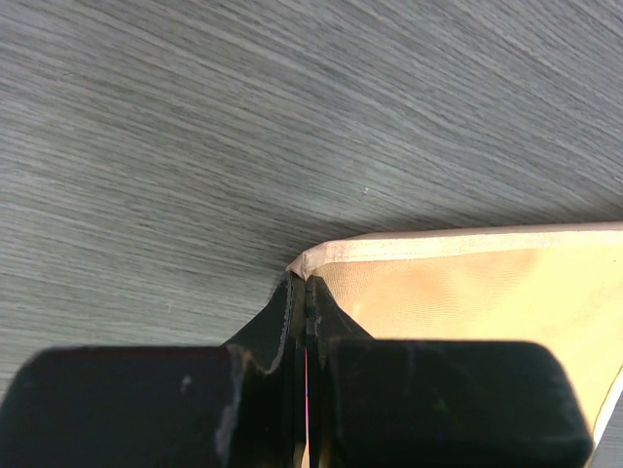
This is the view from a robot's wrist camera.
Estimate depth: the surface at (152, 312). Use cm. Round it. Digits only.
15
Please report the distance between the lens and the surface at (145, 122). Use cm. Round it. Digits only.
12
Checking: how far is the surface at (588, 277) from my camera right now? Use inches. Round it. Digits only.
8
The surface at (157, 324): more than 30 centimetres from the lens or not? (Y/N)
N.
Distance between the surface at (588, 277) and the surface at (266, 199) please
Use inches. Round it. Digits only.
7
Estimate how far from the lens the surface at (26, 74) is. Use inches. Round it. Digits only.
4
